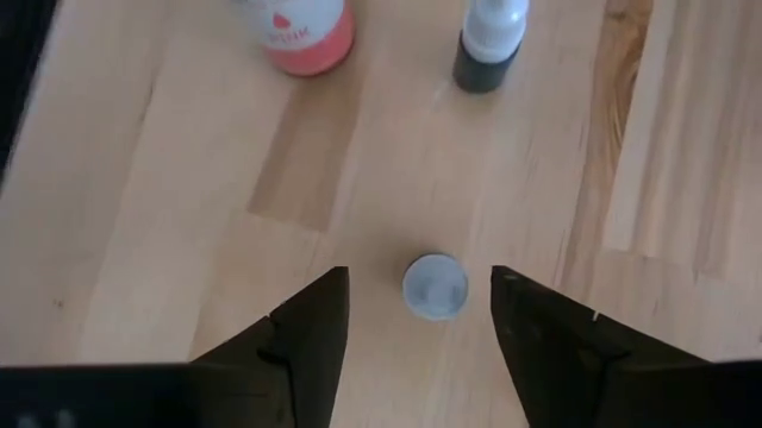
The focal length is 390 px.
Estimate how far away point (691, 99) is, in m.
0.132
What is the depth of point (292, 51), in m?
0.123
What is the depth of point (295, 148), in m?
0.142
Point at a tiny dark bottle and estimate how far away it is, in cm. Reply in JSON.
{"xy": [495, 17], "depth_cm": 9.8}
